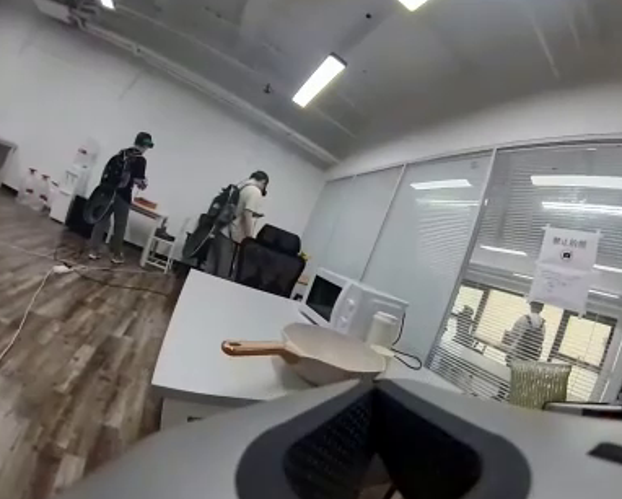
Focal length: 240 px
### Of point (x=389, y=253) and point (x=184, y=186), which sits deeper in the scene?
point (x=184, y=186)

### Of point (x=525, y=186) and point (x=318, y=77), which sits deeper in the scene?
point (x=318, y=77)

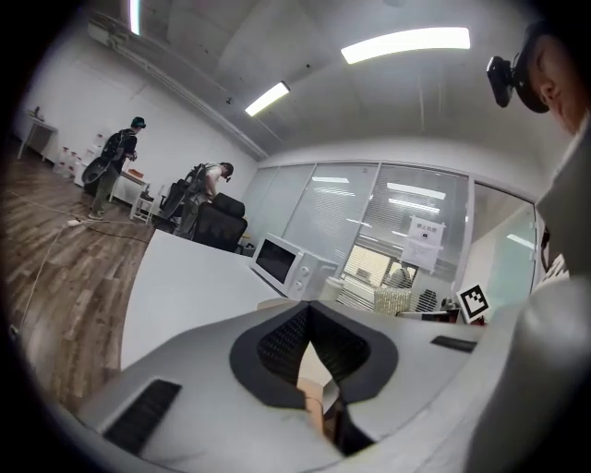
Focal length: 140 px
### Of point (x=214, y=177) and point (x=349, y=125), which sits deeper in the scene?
point (x=349, y=125)

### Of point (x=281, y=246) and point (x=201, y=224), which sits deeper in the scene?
point (x=201, y=224)

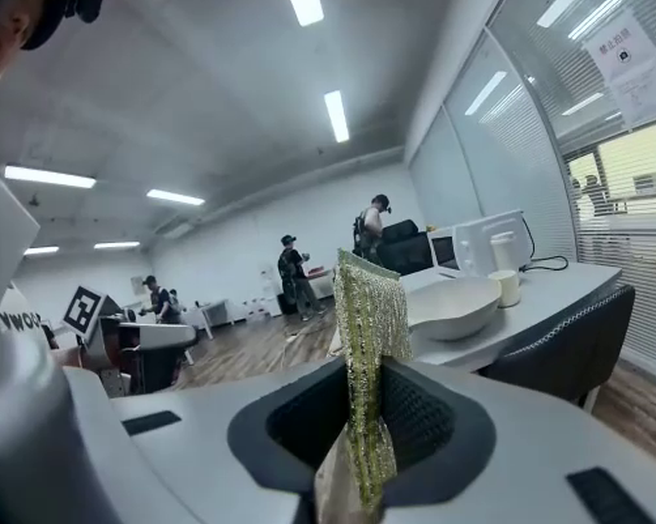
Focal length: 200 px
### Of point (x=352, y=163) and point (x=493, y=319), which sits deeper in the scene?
point (x=352, y=163)

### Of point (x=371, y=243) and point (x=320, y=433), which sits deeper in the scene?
point (x=371, y=243)

